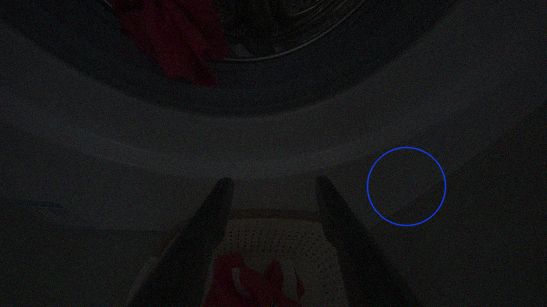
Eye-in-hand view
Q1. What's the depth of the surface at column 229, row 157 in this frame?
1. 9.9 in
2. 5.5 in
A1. 1. 9.9 in

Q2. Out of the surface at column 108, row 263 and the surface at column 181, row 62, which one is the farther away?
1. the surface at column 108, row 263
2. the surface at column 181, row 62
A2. 1. the surface at column 108, row 263

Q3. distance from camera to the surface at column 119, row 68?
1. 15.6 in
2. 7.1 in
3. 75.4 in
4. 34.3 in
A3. 2. 7.1 in

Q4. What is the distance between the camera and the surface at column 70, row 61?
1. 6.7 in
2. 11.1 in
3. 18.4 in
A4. 1. 6.7 in

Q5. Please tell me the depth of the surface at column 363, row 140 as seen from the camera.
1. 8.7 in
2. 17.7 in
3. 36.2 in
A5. 1. 8.7 in

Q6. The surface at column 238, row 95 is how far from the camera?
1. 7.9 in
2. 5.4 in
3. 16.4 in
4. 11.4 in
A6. 1. 7.9 in

